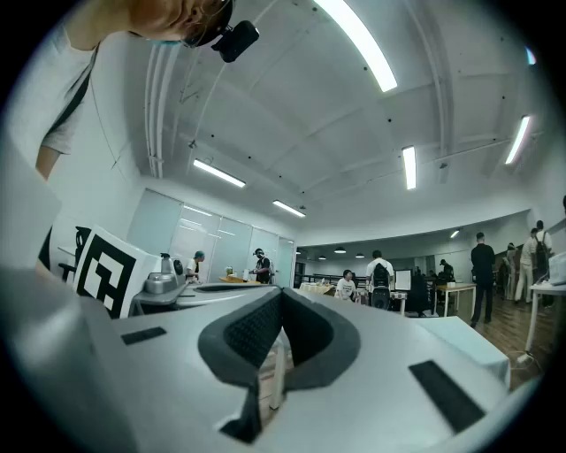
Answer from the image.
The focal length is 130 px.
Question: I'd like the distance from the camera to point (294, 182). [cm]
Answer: 406.3

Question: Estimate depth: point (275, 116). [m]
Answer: 2.110

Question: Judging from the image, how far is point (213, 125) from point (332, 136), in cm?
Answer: 254.4

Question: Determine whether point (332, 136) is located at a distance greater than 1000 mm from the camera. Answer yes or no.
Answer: yes

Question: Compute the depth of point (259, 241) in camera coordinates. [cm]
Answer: 440.5

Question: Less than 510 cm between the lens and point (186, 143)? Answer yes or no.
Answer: yes

